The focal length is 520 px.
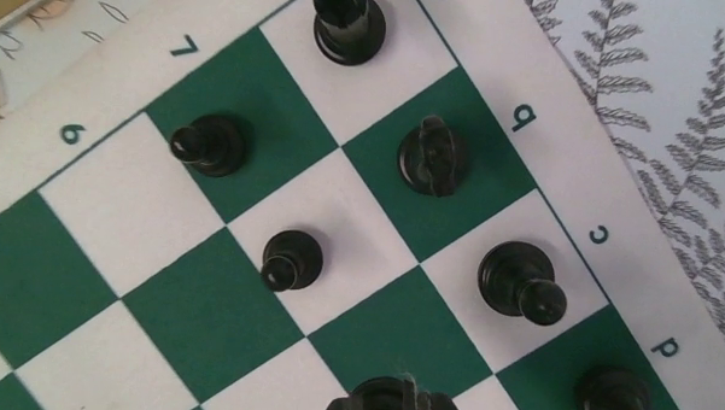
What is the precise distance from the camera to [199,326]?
0.467 ft

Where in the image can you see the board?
[25,274]

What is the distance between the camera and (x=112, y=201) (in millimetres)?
141

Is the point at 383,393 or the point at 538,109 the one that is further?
the point at 538,109

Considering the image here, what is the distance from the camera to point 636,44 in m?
0.130

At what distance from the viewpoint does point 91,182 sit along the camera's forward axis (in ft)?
0.464

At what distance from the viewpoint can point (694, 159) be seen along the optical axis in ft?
0.430

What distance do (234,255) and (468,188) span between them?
0.212 ft

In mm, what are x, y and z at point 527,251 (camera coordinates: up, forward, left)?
(-12, 130, -42)

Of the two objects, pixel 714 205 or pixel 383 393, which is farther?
pixel 714 205

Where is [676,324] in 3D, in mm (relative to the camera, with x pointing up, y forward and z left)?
(-32, 133, -84)

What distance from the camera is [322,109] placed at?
0.445 feet

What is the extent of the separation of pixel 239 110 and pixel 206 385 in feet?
0.250

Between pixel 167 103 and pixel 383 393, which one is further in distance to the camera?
pixel 167 103

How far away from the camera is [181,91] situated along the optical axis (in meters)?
0.138

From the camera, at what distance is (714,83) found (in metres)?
0.130

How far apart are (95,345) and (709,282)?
0.169 m

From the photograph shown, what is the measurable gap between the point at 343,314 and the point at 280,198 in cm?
3.5
